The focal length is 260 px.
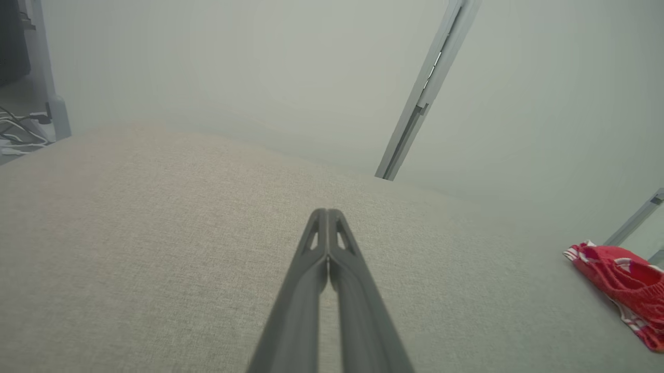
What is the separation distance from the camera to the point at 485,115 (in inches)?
26.82

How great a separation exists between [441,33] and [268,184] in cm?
53.5

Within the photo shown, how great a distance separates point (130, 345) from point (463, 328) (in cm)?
26.8

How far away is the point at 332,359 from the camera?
0.182m

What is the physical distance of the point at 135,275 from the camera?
0.191 meters

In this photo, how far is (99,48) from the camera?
590mm

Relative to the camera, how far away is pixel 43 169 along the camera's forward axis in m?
0.260

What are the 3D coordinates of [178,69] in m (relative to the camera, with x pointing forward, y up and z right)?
(0.625, 0.274, -0.376)

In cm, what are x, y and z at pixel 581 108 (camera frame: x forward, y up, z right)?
(66.6, 19.7, 68.4)

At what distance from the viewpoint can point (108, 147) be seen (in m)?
0.333

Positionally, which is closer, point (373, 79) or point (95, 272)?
point (95, 272)

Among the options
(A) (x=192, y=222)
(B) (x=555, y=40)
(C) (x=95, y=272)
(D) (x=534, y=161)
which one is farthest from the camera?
(D) (x=534, y=161)

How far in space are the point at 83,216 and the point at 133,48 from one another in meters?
0.571

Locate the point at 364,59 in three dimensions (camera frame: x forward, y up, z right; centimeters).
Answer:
(61.7, 29.1, 8.2)

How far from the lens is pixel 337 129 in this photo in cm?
71.2

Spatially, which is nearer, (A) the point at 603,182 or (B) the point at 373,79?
(B) the point at 373,79

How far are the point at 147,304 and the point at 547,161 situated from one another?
3.228 ft

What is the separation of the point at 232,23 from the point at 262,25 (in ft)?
0.224

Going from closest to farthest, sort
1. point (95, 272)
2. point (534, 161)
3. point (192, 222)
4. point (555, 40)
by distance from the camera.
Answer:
1. point (95, 272)
2. point (192, 222)
3. point (555, 40)
4. point (534, 161)

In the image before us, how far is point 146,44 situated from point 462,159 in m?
0.884

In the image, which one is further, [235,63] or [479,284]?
[235,63]

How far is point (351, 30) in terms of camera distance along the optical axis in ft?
1.915

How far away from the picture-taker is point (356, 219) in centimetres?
33.3
